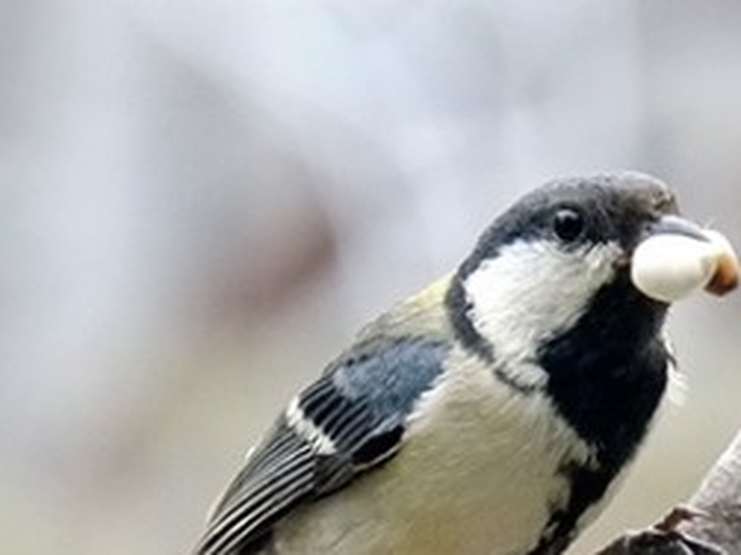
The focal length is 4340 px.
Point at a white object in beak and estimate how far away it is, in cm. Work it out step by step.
Position in the image: (686, 267)
Edge pixels: (633, 267), (739, 264)
Size in pixels = sqrt((739 - 633)^2 + (267 - 264)^2) = 106 px
True size ≈ 1.5 cm
Depth = focal length * true size / size in pixels = 4340 * 1.5 / 106 = 61.4 cm
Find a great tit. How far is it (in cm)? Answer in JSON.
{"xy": [459, 441], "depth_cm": 68.4}
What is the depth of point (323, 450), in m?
0.71
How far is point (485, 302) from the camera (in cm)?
69.1
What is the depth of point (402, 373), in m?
0.70
